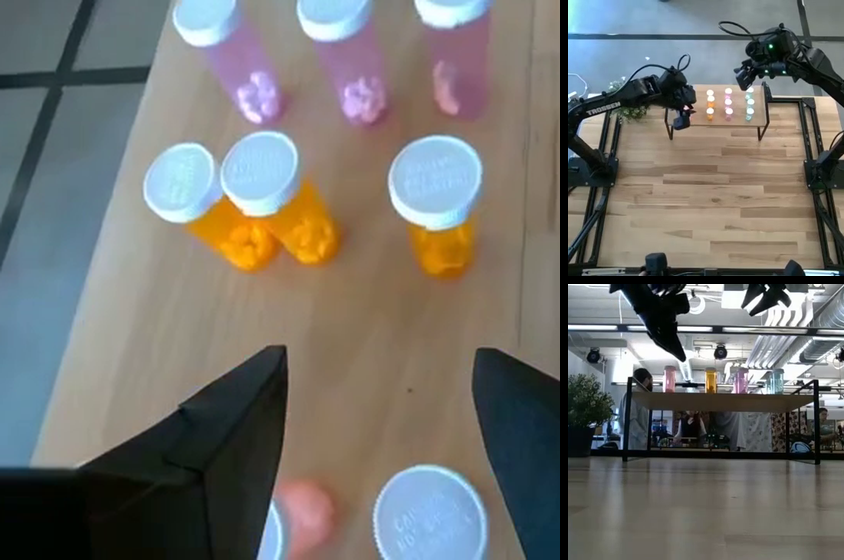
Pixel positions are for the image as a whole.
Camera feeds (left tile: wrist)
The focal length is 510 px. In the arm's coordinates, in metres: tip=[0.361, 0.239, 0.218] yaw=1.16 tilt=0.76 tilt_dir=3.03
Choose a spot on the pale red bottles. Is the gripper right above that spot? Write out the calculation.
Pale red bottles: at (429, 510)
Where the gripper would land: (432, 413)
Error right in the image ≈ 0.005 m
Error up in the image ≈ -0.028 m
Image right, in the arm's axes = (cos(yaw), sin(yaw)) = (cos(1.16), sin(1.16)) = (0.399, 0.917)
Image up, in the arm's axes = (-sin(yaw), cos(yaw)) = (-0.917, 0.399)
Move = error right · image right + error up · image up = 0.005 · (0.399, 0.917) + (-0.028) · (-0.917, 0.399) = (0.028, -0.007) m
New position = tip + move = (0.361, 0.239) + (0.028, -0.007) = (0.389, 0.232) m
Distance to move = √(0.028² + (-0.007)²) = 0.029 m
Lined up (within 0.02 m)? 0.029 ≥ 0.02, so no
